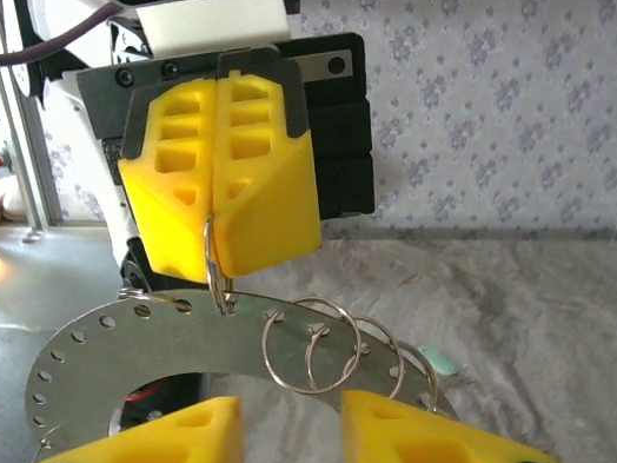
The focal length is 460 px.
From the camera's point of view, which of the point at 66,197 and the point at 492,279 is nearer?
the point at 492,279

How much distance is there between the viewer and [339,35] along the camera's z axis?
6.60 inches

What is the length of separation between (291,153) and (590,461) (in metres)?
0.46

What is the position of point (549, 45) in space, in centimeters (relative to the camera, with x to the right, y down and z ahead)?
(35.0, -27.1, 68.7)

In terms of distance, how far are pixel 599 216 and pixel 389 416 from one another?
92.2cm

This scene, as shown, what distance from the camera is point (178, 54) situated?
0.17m

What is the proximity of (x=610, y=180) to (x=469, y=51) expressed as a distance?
36.1 centimetres

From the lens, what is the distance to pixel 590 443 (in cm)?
43.5

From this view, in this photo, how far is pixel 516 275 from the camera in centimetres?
68.4

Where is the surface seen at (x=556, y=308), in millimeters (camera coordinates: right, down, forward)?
(329, 102, 620)

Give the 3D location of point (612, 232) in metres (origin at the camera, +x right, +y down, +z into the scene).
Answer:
(0.557, 0.002, 0.862)

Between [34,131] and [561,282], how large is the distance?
803 millimetres

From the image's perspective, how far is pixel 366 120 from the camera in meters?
0.17

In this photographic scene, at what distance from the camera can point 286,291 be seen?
2.013ft

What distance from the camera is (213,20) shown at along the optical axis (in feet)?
0.53

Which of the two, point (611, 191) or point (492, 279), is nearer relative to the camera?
point (492, 279)

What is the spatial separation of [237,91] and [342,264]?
0.56 metres

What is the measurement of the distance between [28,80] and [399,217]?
0.58 meters

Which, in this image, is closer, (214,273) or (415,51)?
(214,273)

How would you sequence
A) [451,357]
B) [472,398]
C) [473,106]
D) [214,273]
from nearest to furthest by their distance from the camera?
1. [214,273]
2. [472,398]
3. [451,357]
4. [473,106]

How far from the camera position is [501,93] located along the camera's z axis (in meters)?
0.71

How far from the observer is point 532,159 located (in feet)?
2.55

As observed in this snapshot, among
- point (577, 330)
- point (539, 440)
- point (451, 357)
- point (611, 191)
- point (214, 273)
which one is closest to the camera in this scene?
point (214, 273)
